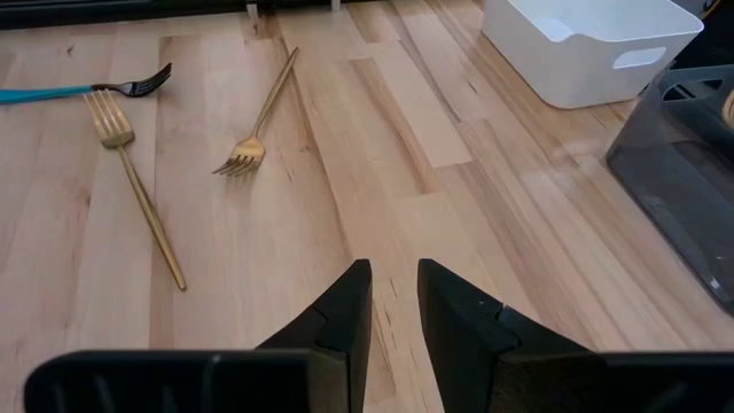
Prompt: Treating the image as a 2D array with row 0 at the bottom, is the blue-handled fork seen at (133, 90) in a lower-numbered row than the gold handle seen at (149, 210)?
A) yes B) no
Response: B)

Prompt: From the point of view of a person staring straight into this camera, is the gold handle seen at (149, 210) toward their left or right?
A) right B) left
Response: A)

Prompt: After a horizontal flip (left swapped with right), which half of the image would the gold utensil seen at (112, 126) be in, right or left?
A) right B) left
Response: A)

